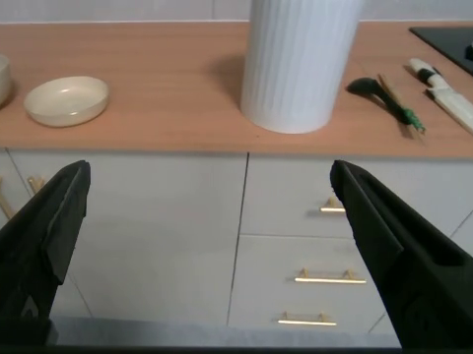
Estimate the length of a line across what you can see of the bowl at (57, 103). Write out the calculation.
True size ≈ 12.4 cm
Endpoints: (27, 111), (108, 91)
Size in the image = √((108 − 27)² + (111 − 91)²) = 83 px
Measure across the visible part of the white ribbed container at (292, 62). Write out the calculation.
True size ≈ 12.0 cm
Endpoints: (247, 57), (343, 68)
Size in the image = √((343 − 247)² + (68 − 57)²) = 97 px
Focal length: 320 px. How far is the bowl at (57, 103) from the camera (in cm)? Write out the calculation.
Distance from the camera = focal length × true size / size in the image = 320 × 12.4 / 83 = 47.8 cm
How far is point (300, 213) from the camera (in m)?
0.532
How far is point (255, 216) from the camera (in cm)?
54.1
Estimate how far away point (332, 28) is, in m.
0.355
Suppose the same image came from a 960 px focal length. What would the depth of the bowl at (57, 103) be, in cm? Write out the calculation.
Distance from the camera = focal length × true size / size in the image = 960 × 12.4 / 83 = 143.4 cm
